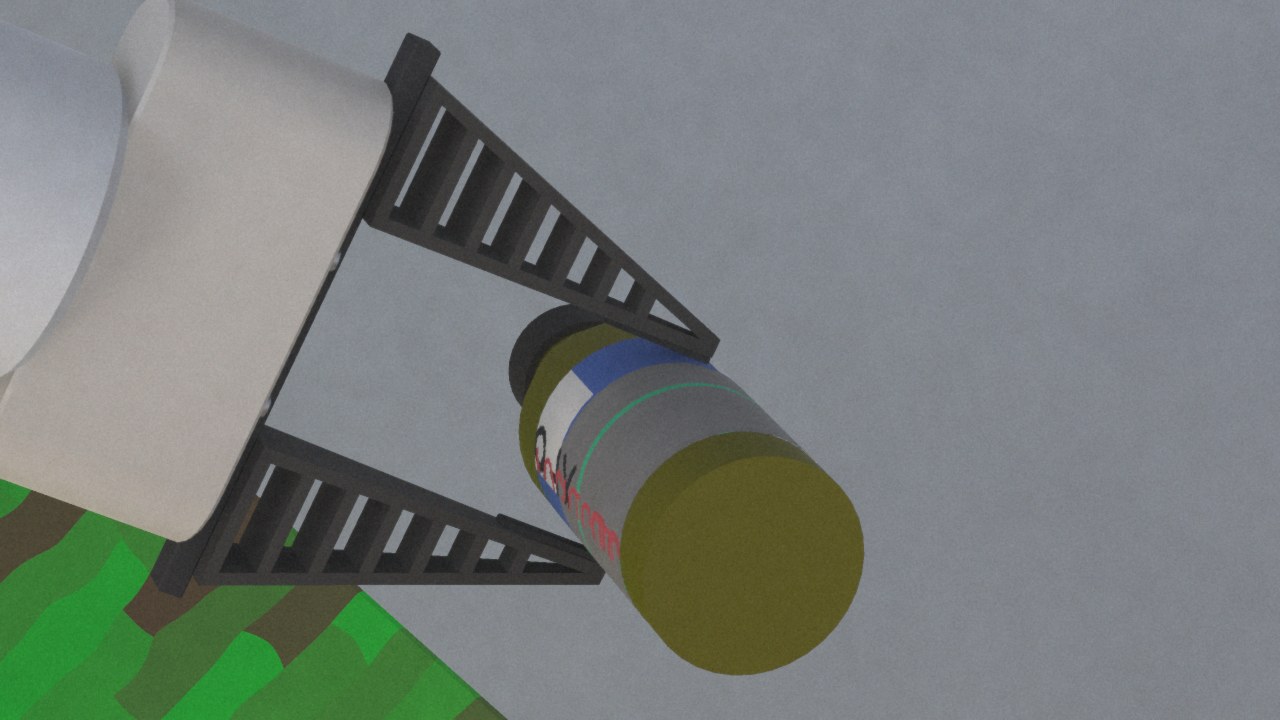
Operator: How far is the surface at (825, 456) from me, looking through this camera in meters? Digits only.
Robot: 2.058
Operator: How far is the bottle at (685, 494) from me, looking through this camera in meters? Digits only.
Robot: 0.832
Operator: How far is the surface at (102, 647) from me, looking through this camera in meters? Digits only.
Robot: 1.235
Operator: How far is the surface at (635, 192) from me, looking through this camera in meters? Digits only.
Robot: 2.113
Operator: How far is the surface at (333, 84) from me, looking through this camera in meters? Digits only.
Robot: 0.838
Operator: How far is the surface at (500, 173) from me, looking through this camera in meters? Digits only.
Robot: 0.859
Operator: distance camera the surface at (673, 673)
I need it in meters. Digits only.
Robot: 2.016
